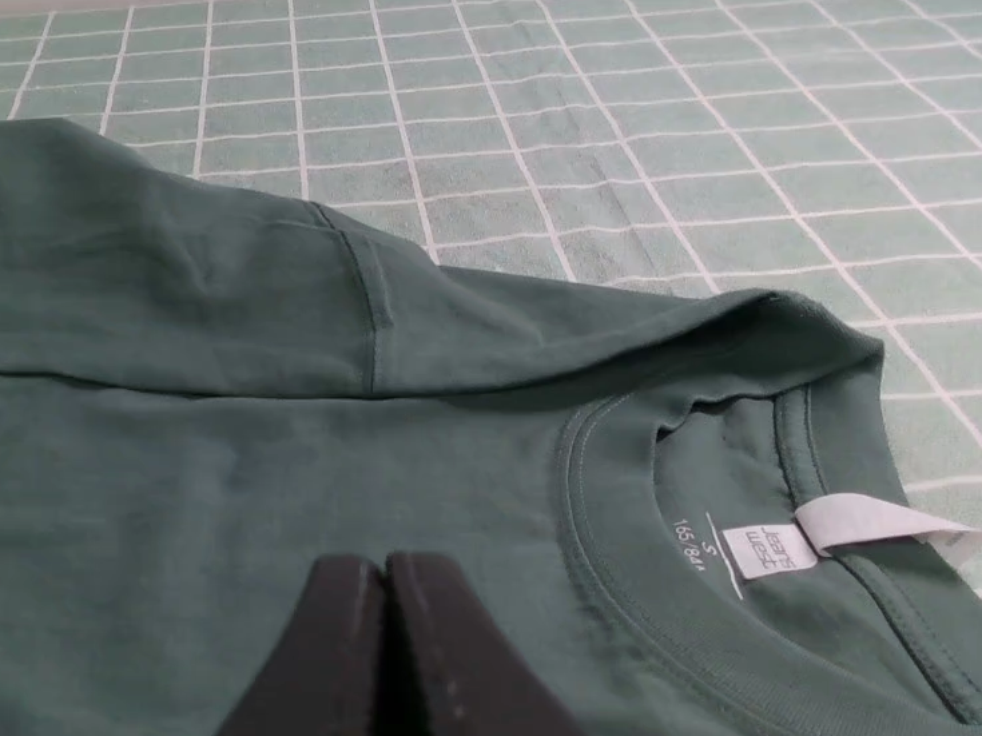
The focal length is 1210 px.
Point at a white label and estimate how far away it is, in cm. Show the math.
Position in the image: (767, 545)
Edges: (732, 555), (805, 541)
Apparent size = √((805 - 732)² + (555 - 541)²) = 74 px
Real size ≈ 2.0 cm
Depth = focal length × real size / apparent size = 1210 × 2.0 / 74 = 32.7 cm
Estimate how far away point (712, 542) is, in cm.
32.6
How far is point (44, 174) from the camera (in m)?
0.505
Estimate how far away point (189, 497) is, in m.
0.358
